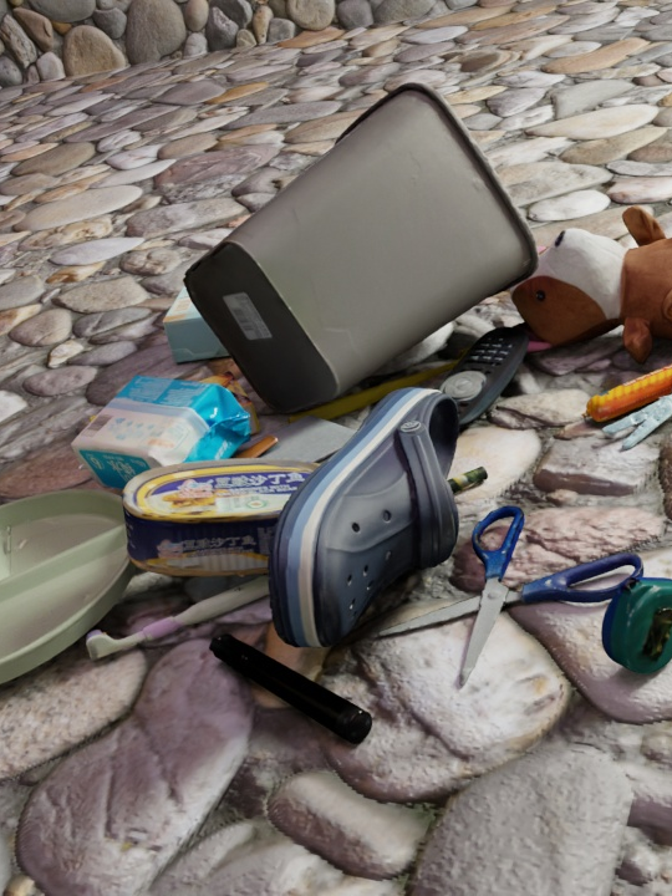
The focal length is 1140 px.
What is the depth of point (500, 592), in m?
0.715
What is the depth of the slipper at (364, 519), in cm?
74.1
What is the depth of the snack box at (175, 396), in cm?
102.1
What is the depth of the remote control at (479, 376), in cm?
95.3
